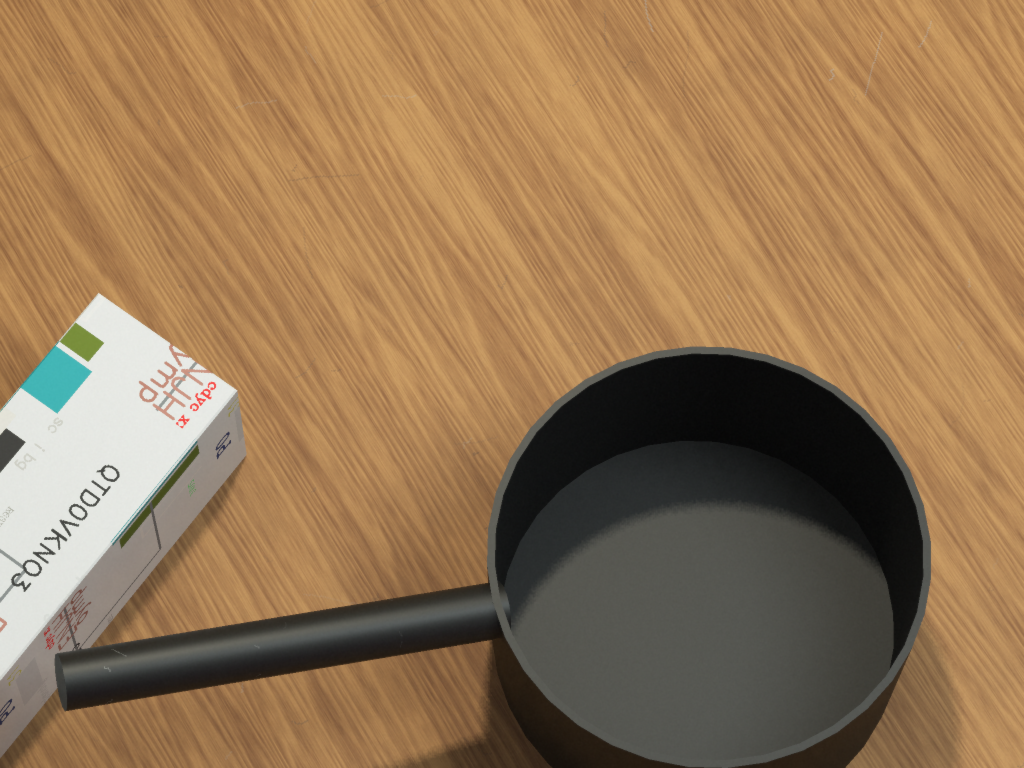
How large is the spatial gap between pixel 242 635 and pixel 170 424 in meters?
0.110

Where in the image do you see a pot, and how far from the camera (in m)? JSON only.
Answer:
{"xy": [644, 579], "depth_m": 1.654}

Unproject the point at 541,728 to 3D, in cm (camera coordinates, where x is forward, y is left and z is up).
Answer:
(159.1, -1.1, -13.4)

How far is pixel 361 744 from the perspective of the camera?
163.2 cm

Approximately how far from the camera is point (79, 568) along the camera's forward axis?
1578 mm

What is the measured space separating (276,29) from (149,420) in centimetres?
22.3

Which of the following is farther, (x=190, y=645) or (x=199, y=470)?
(x=199, y=470)

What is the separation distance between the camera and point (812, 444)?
5.382ft

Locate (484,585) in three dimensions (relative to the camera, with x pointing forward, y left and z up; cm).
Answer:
(156.1, 1.0, -7.7)

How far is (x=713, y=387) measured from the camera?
1.622 metres

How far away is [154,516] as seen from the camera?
161.1 centimetres

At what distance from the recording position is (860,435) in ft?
5.238

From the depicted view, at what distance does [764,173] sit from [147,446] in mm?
301

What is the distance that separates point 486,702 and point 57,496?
0.193 m

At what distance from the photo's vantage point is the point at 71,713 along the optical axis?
5.364 feet

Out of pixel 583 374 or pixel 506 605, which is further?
pixel 583 374

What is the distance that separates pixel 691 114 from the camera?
68.22 inches
